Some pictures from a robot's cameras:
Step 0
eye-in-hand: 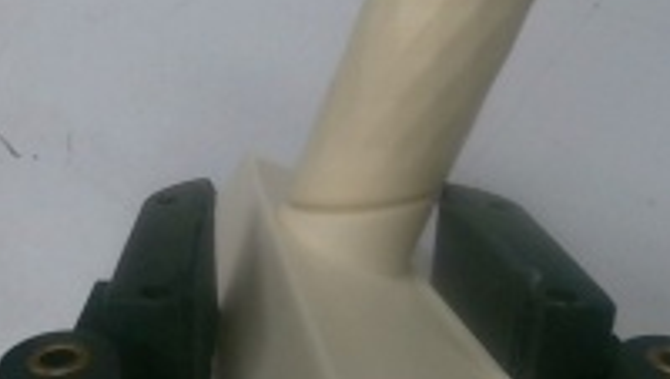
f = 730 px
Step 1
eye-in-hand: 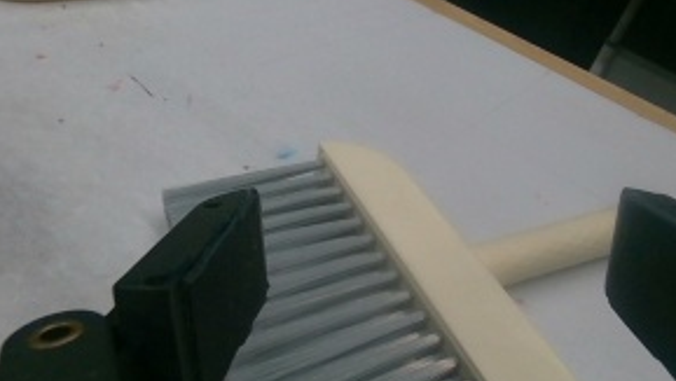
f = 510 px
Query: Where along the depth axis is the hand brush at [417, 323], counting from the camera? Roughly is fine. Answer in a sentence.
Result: The image puts the hand brush at [417, 323] at a depth of 17 centimeters.
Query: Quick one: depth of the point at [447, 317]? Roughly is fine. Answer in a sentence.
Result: In camera coordinates, the point at [447, 317] has a depth of 17 centimeters.
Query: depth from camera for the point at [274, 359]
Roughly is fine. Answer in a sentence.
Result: The range from the camera to the point at [274, 359] is 16 centimeters.
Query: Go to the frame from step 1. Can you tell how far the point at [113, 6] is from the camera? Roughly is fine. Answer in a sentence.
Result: Seen from the camera, the point at [113, 6] lies at a depth of 34 centimeters.
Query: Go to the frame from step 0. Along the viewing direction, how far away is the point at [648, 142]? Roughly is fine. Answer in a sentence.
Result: The range from the camera to the point at [648, 142] is 20 centimeters.
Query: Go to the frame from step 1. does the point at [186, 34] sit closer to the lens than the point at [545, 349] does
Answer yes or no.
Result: No.
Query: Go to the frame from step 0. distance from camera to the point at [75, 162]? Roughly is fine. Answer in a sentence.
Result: The point at [75, 162] appears at a camera distance of 22 centimeters.
